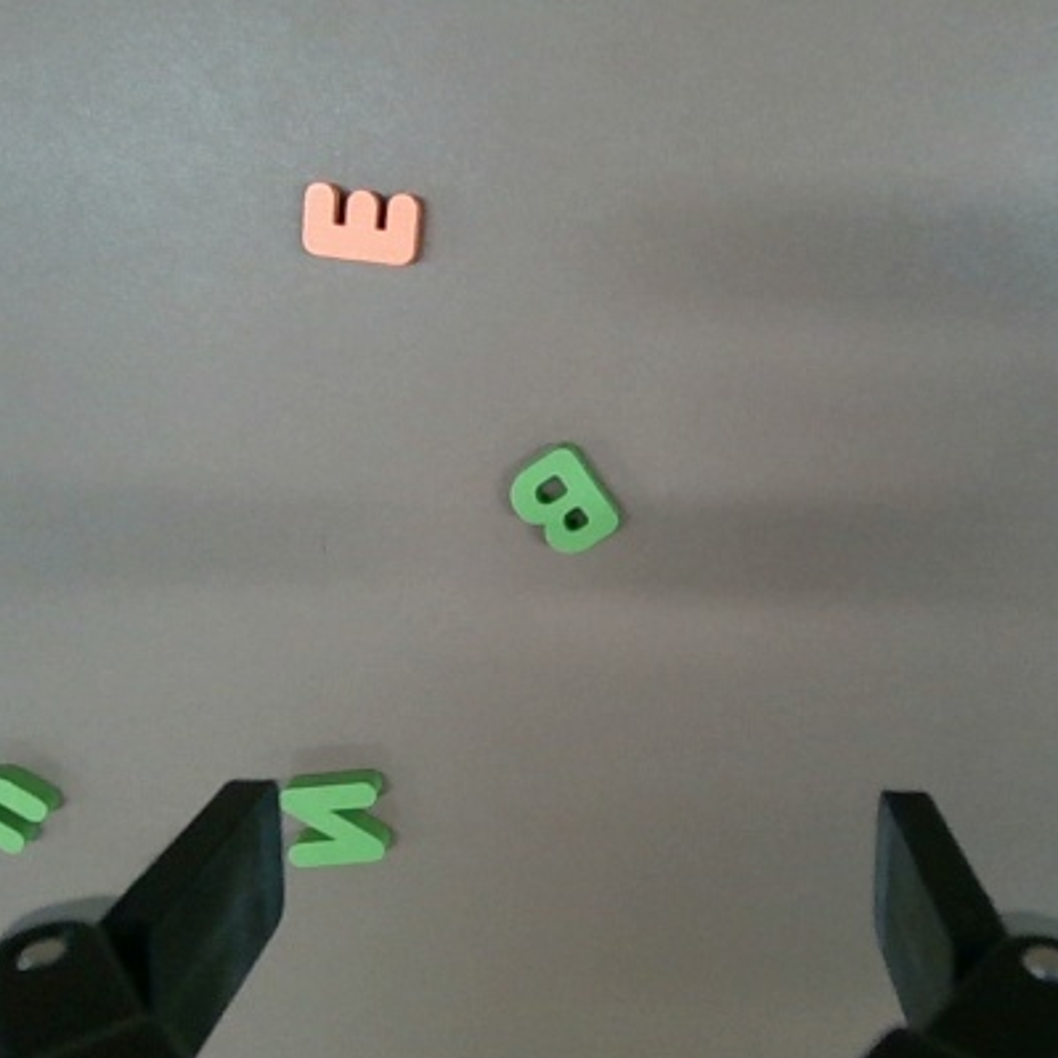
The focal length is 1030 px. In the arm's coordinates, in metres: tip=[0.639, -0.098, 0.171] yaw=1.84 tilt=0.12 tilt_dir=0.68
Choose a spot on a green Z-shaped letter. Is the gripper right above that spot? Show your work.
Green Z-shaped letter: at (332, 799)
Going straight down, the gripper lands at: (586, 541)
Offset right in the picture ≈ -0.088 m
Offset up in the picture ≈ -0.088 m
Picture right, in the arm's axes = (cos(yaw), sin(yaw)) = (cos(1.84), sin(1.84)) = (-0.266, 0.964)
Picture up, in the arm's axes = (-sin(yaw), cos(yaw)) = (-0.964, -0.266)
Move = offset right × picture right + offset up × picture up = -0.088 × (-0.266, 0.964) + (-0.088) × (-0.964, -0.266) = (0.108, -0.061) m
New position = tip + move = (0.639, -0.098) + (0.108, -0.061) = (0.747, -0.159) m
Distance to move = √(0.108² + (-0.061)²) = 0.124 m
Lined up (within 0.02 m)? 0.124 ≥ 0.02, so no
